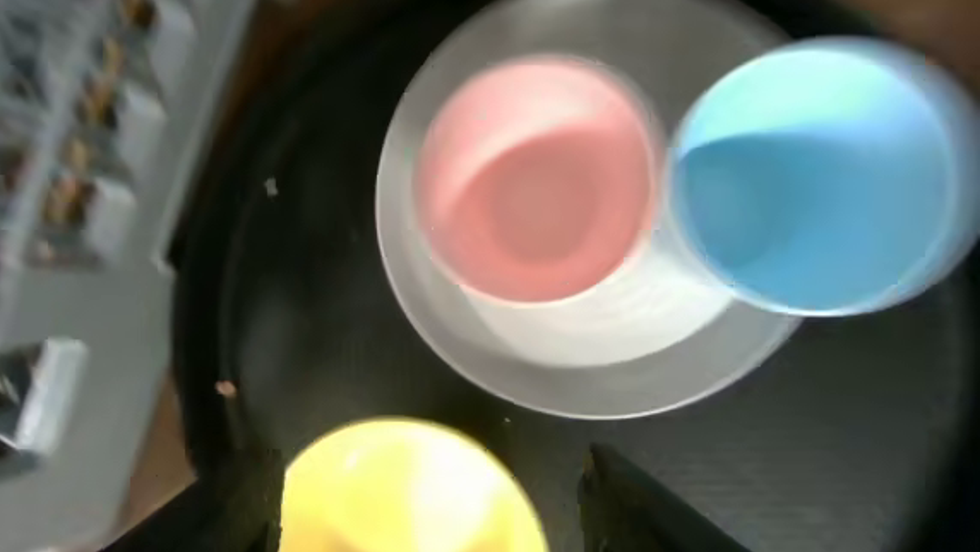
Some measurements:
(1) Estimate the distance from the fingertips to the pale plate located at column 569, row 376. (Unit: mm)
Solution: roughly 166 mm
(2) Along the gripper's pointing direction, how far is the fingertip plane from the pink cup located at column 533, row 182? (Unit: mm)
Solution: Still 169 mm.
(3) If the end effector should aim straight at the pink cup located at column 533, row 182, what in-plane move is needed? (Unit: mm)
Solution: 46 mm to the right and 1 mm up should do it.
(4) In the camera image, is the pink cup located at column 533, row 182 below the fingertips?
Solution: No.
